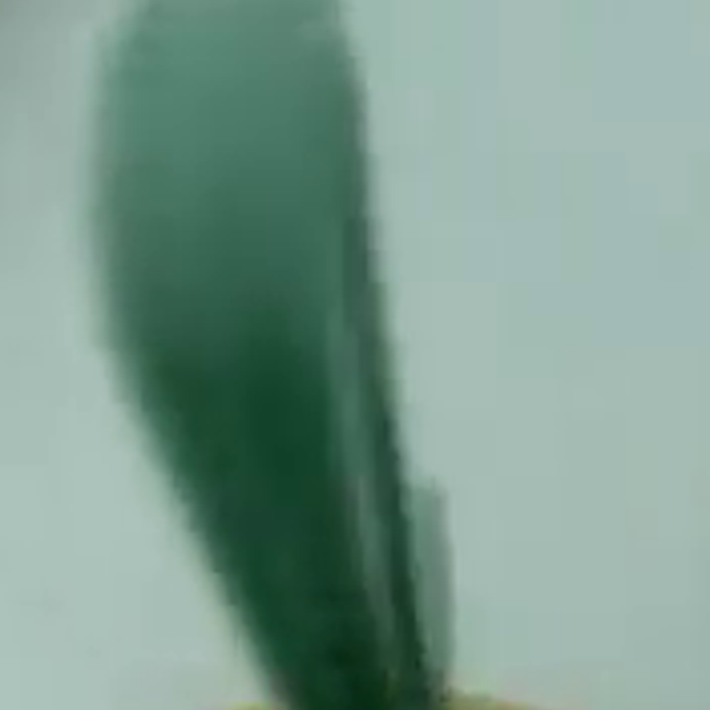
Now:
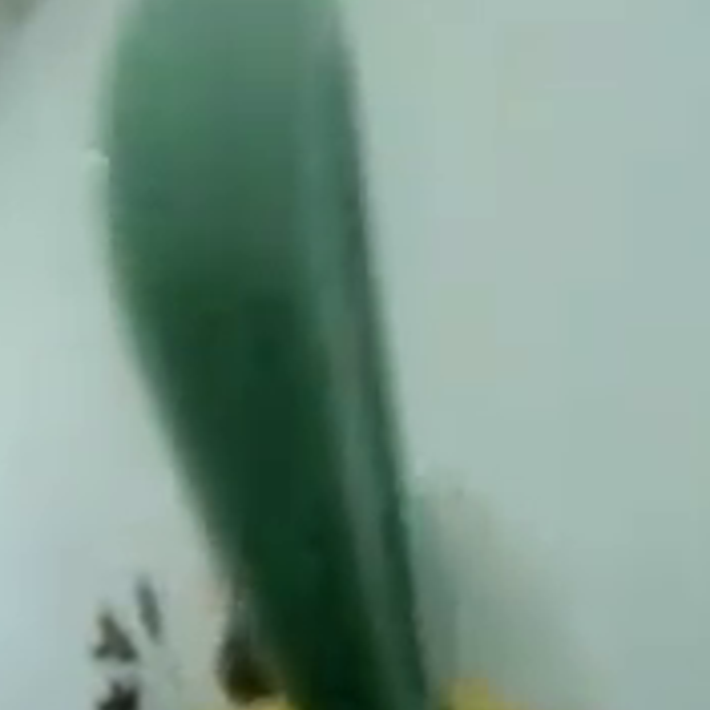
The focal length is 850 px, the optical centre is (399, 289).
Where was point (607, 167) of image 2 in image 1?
[431, 423]
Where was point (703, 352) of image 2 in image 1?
[574, 583]
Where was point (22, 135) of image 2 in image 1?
out of view
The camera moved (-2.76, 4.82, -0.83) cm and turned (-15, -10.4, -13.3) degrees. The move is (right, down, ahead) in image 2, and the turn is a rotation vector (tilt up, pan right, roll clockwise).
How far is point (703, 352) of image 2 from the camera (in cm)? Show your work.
In image 1: (574, 583)
Lens distortion: too large to triangulate
Estimated depth ≈ 59.6 cm
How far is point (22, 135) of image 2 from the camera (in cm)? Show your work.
In image 1: out of view, so can't triangulate
Estimated depth ≈ 145.2 cm
